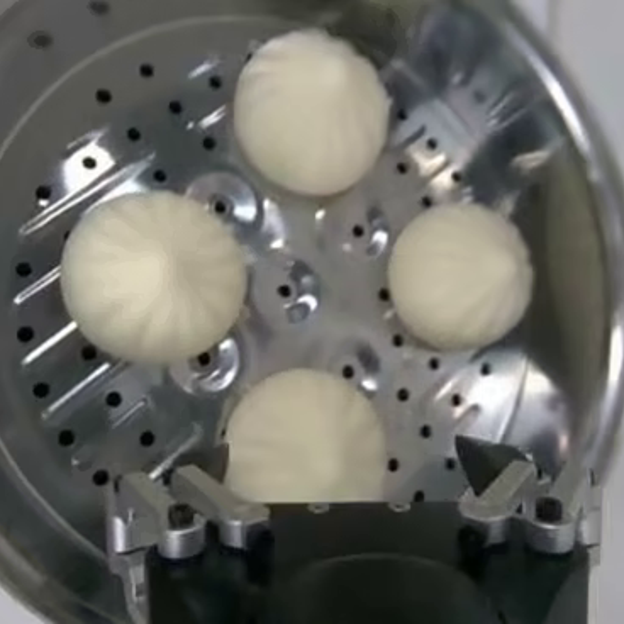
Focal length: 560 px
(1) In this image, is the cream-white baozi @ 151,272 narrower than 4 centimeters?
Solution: no
